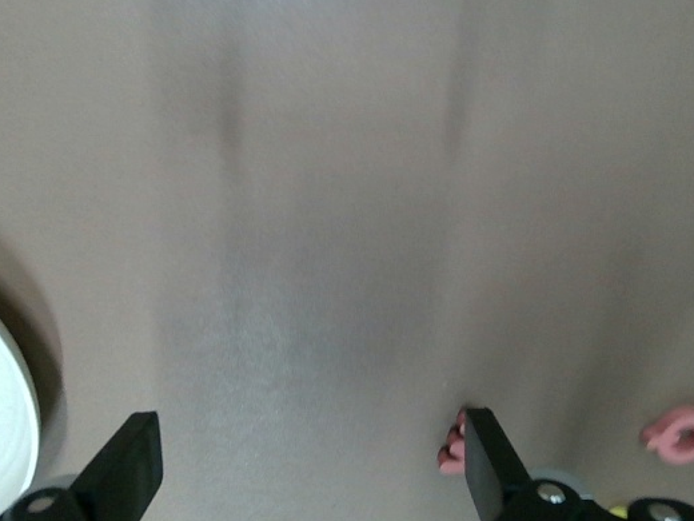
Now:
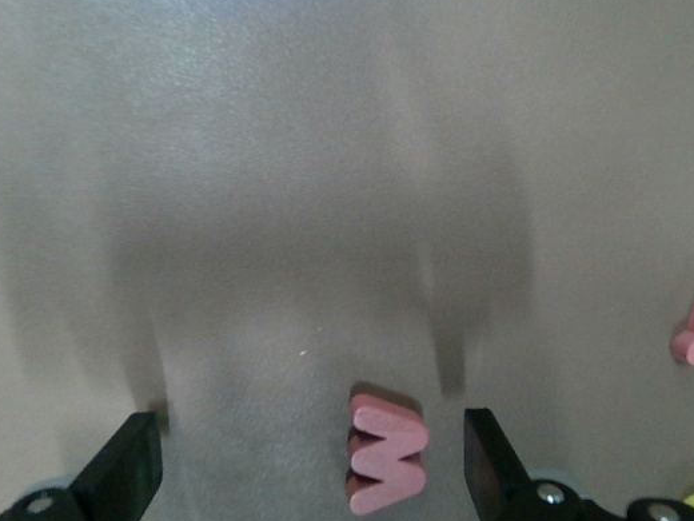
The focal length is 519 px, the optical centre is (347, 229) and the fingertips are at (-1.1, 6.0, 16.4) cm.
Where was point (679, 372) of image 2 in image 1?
[641, 450]
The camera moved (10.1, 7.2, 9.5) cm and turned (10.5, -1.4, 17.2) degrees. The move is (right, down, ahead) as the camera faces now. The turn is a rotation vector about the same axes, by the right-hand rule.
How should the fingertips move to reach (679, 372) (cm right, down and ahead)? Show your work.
Match in image 1: (641, 450)
Lens distortion: small
Corrected for the turn = (641, 450) rotated by (-10.5, 1.4, -17.2) degrees = (757, 462)
Shift in y = 462 − 372 = 90 px
Pixels from centre = 462 − 229 = 233 px
Depth = (focal length × move down − pixels from centre × move ahead) / shift = (519 × 7.2 − 233 × 9.5) / 90 = (3736.8 − 2213.5) / 90 = 1523.3 / 90 = 16.9 cm
Right of the camera ≈ 11.0 cm
Down from the camera ≈ 4.7 cm
From the fingertips = (right, down, depth) − fingertips = (11.0, 4.7, 16.9) − (-1.1, 6.0, 16.4) = (12.1, -1.3, 0.5) cm
Between the fingers? no
